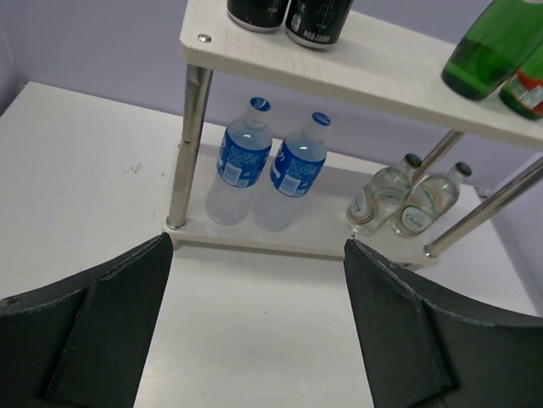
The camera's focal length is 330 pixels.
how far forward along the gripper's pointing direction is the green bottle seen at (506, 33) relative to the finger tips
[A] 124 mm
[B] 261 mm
[B]
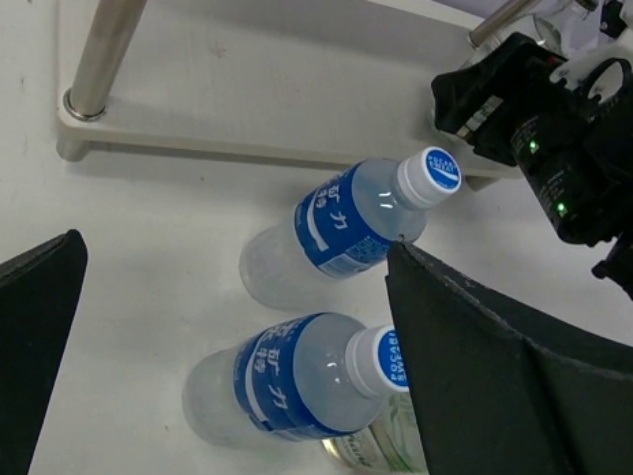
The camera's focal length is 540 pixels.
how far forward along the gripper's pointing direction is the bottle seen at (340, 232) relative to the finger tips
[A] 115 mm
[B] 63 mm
[A]
